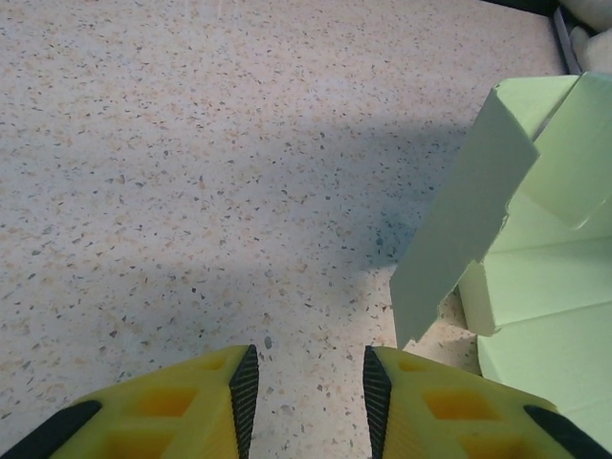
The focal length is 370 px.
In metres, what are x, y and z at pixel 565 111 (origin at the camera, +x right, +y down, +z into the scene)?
(0.093, -0.042, 0.132)

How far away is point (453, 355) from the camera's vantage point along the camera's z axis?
18.3 centimetres

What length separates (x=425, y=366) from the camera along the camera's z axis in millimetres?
77

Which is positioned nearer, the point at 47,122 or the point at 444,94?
the point at 47,122

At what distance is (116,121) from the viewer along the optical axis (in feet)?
0.70

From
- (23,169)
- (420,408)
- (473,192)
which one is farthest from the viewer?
(23,169)

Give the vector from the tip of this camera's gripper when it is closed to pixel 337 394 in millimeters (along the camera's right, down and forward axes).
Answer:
(12, 37, 67)

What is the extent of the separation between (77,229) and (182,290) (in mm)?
58

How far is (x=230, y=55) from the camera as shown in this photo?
269mm

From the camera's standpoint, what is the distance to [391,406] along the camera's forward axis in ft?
0.22

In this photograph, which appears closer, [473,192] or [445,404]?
[445,404]

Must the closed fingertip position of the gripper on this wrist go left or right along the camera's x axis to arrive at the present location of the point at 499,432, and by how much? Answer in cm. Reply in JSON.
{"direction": "right", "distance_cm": 2.8}

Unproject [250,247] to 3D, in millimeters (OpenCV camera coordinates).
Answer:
(-28, 9, 189)

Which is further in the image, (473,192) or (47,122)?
(47,122)

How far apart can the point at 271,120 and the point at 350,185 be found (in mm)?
68

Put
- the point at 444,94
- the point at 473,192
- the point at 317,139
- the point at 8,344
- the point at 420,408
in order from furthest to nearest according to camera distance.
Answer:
1. the point at 444,94
2. the point at 317,139
3. the point at 8,344
4. the point at 473,192
5. the point at 420,408

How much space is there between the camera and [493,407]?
0.06 m

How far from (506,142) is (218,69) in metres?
0.21

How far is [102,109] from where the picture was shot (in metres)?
0.21

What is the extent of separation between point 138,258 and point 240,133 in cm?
10.0

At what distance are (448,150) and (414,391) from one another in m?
0.23

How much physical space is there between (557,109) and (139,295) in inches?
7.18

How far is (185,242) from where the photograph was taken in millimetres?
182

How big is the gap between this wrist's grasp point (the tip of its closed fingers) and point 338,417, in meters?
0.08

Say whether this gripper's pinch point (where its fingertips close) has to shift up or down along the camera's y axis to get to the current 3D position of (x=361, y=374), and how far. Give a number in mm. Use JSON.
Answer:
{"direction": "down", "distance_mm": 31}

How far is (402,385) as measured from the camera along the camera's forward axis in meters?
0.07

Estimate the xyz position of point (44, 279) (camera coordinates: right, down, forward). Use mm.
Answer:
(-112, 22, 157)
